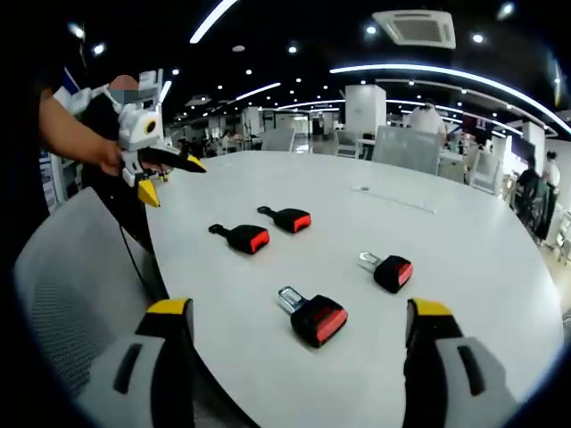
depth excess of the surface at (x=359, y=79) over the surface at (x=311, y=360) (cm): 391
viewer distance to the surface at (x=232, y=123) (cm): 582
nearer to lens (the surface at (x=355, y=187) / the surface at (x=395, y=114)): surface at (x=355, y=187)
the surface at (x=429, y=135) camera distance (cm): 85
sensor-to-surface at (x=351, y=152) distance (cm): 305
